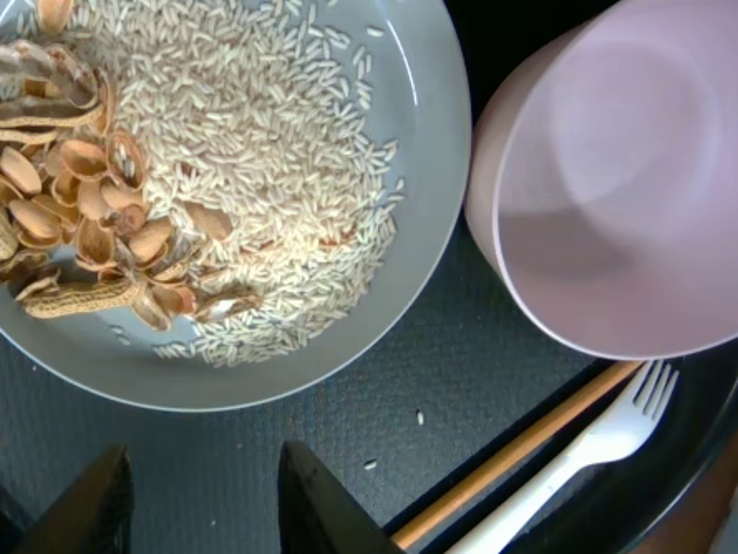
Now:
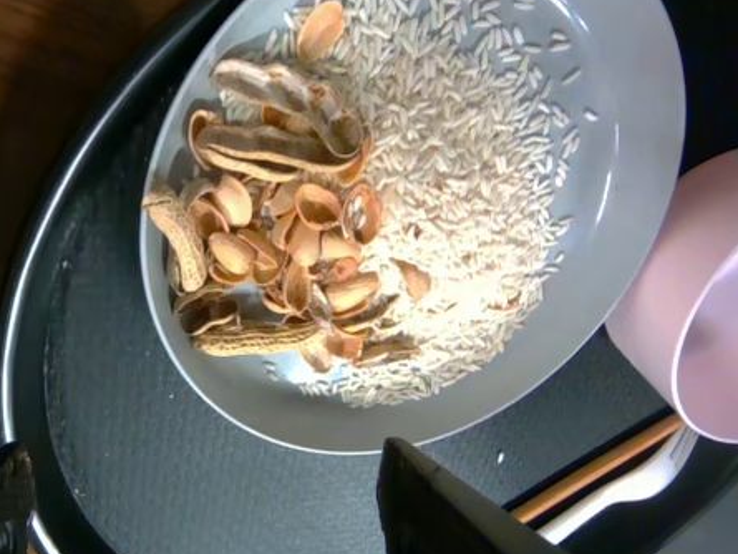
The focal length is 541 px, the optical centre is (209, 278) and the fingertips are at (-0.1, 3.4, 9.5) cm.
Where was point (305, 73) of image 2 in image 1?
[53, 43]
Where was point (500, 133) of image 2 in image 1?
[270, 64]
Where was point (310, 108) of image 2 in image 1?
[57, 72]
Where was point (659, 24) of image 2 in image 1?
out of view
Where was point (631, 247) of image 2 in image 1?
[453, 157]
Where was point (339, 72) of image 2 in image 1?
[85, 37]
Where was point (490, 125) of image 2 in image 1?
[255, 58]
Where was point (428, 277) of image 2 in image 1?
[223, 215]
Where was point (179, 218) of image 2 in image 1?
out of view
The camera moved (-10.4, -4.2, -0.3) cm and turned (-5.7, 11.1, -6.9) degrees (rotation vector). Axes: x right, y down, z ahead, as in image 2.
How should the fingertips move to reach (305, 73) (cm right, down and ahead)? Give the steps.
Match in image 1: (53, 43)
Lens distortion: small
Corrected for the turn = (53, 43) rotated by (5.7, -11.1, 6.9) degrees = (-43, -72)
Disparity in x = -43 - 305 = -348 px
Pixels from centre = -43 - 209 = -252 px
Depth = (focal length * move right - pixels from centre * move ahead) / disparity = (541 * (-10.4) - (-252) * (-0.3)) / (-348) = (-5626.4 - 75.6) / (-348) = -5702 / (-348) = 16.4 cm
Right of the camera = (x - centre x) * depth / focal length = (305 - 209) * 16.4 / 541 = 2.9 cm
Down from the camera = (y - centre y) * depth / focal length = (73 - 278) * 16.4 / 541 = -6.2 cm
From the fingertips = (right, down, depth) - fingertips = (2.9, -6.2, 16.4) - (-0.1, 3.4, 9.5) = (3.0, -9.6, 6.9) cm
Between the fingers? no
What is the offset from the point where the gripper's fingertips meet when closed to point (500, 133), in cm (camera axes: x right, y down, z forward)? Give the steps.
Match in image 1: (270, 64)
Lens distortion: small
Corrected for the turn = (270, 64) rotated by (5.7, -11.1, 6.9) degrees = (195, 4)
Disparity in x = 195 - 500 = -305 px
Pixels from centre = 195 - 209 = -14 px
Depth = (focal length * move right - pixels from centre * move ahead) / disparity = (541 * (-10.4) - (-14) * (-0.3)) / (-305) = (-5626.4 - 4.2) / (-305) = -5630.6 / (-305) = 18.5 cm
Right of the camera ~ 10.1 cm
Down from the camera ~ -5.0 cm
From the fingertips = (right, down, depth) - fingertips = (10.1, -5.0, 18.5) - (-0.1, 3.4, 9.5) = (10.2, -8.4, 9.0) cm
Between the fingers? no
